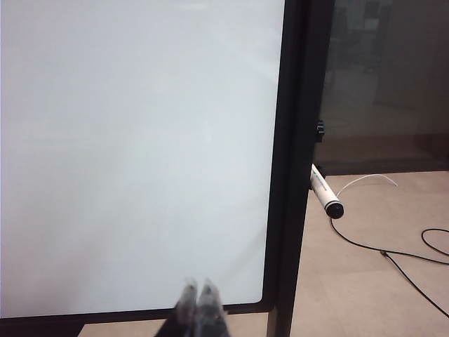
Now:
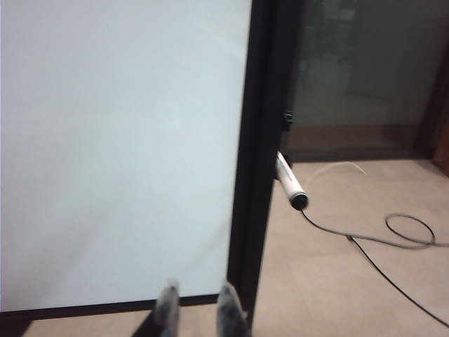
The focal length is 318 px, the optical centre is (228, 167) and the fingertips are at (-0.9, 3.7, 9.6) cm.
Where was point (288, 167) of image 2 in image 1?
[321, 177]
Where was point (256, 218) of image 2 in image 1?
[292, 229]
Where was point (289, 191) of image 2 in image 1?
[323, 199]
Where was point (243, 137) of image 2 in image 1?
[277, 150]
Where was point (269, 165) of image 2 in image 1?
[302, 176]
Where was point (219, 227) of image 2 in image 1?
[254, 238]
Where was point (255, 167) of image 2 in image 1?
[289, 178]
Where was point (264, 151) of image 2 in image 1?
[298, 162]
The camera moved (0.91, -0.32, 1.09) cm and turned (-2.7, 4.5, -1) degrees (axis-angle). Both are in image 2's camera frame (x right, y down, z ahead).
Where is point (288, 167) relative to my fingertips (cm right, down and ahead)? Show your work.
Match in image 1: (321, 177)
Lens distortion: small
Corrected for the turn = (321, 177) rotated by (2.7, -4.5, 1) degrees = (294, 163)
Parallax in x = 294 - 288 = 6 px, too small to triangulate
Depth ≈ 30.7 cm
Right of the camera = (x - centre x) × depth / focal length = (288 - 228) × 30.7 / 318 = 5.8 cm
Down from the camera = (y - centre y) × depth / focal length = (167 - 167) × 30.7 / 318 = 0.0 cm
Offset = (right, down, depth) - fingertips = (5.8, 0.0, 30.7) - (-0.9, 3.7, 9.6) = (6.7, -3.7, 21.1) cm
Between the fingers? no
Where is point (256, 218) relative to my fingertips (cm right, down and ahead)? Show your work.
Match in image 1: (292, 229)
Lens distortion: small
Corrected for the turn = (292, 229) rotated by (2.7, -4.5, 1) degrees = (265, 214)
Parallax in x = 265 - 256 = 9 px, too small to triangulate
Depth ≈ 32.7 cm
Right of the camera = (x - centre x) × depth / focal length = (256 - 228) × 32.7 / 318 = 2.9 cm
Down from the camera = (y - centre y) × depth / focal length = (218 - 167) × 32.7 / 318 = 5.2 cm
Offset = (right, down, depth) - fingertips = (2.9, 5.2, 32.7) - (-0.9, 3.7, 9.6) = (3.8, 1.5, 23.1) cm
Between the fingers? no
